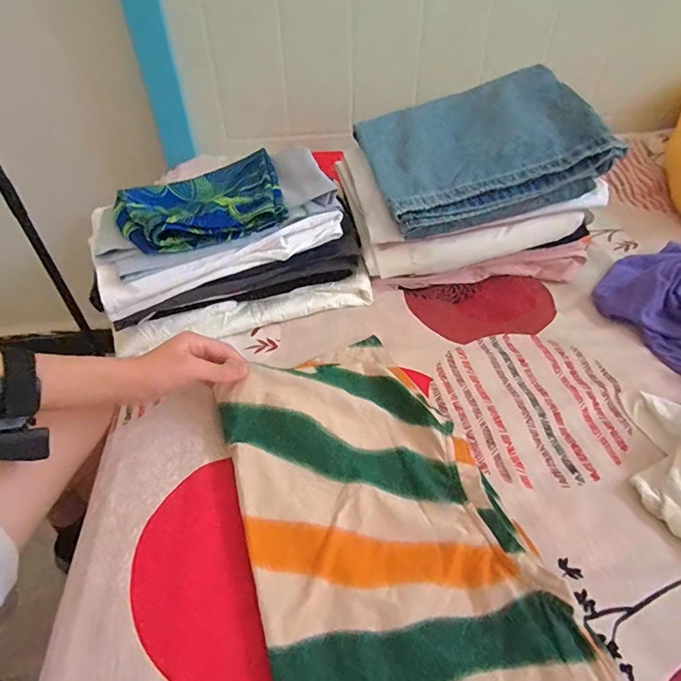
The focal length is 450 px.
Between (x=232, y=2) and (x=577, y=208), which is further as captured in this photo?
(x=232, y=2)

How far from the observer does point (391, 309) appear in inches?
25.78

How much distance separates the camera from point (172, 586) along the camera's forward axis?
1.269 feet

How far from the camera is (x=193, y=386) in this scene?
21.49 inches

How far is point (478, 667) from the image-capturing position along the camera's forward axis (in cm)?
34.1

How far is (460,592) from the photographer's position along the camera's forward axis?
0.38 meters

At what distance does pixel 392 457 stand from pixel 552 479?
0.543 feet

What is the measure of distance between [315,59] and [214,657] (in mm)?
944

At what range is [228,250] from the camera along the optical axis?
58.5cm

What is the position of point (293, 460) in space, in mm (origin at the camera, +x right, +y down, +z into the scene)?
(-49, 126, 472)

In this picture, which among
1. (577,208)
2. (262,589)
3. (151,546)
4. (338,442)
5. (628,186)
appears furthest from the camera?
(628,186)

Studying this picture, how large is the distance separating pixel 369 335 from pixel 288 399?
0.17 metres

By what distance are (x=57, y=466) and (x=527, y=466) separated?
1.629 feet

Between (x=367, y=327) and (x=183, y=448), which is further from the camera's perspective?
(x=367, y=327)

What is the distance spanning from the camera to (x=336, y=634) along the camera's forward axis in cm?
36.0

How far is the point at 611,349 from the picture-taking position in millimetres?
598

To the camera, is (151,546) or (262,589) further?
(151,546)

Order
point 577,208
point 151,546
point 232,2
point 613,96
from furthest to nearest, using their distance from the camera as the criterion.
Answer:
point 613,96 > point 232,2 > point 577,208 > point 151,546

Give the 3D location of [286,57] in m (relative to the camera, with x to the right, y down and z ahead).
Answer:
(-0.103, -0.538, 0.852)

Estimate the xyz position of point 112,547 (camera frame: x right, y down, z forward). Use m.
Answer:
(-0.213, 0.193, 0.418)

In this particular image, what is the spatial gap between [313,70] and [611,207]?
0.63 m

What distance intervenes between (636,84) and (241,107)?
2.750 ft

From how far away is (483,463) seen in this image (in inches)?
18.85
